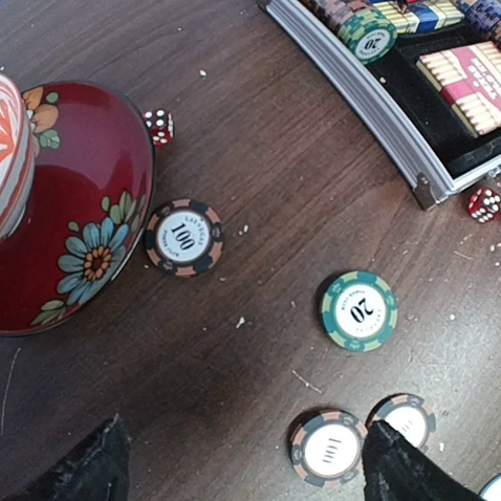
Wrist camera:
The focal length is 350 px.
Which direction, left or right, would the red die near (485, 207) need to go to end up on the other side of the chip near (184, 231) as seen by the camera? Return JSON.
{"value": "left"}

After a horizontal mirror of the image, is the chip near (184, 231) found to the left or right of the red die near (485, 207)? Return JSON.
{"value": "right"}

